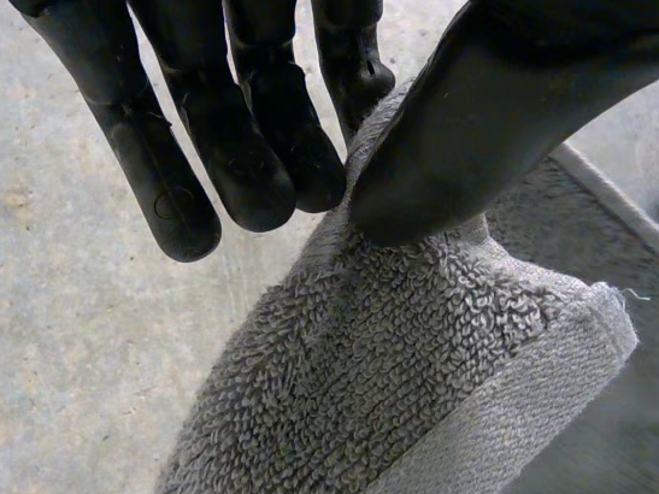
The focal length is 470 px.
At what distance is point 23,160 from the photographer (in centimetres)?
56.6

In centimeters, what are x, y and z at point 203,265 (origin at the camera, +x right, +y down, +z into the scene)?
(-17.9, 2.6, 66.7)

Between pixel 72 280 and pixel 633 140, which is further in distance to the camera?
pixel 633 140

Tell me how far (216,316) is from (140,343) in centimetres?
10.7

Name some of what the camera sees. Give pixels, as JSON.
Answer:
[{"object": "towel", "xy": [386, 380]}]

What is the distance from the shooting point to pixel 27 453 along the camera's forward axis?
0.55m

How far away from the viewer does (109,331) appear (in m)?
0.60

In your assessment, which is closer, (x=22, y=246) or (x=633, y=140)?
(x=22, y=246)

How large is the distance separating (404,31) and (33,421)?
85.6cm

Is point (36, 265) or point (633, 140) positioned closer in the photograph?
point (36, 265)

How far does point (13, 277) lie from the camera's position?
21.74 inches

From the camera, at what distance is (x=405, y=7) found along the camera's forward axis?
89.9 cm

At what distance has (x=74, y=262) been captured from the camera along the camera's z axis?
58.5cm

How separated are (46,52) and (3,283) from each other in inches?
11.49

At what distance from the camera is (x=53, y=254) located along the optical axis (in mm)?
575

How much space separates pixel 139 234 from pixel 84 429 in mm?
253

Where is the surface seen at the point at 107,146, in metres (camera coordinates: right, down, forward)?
(-0.290, -0.132, 0.615)

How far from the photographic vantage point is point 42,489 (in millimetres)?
550
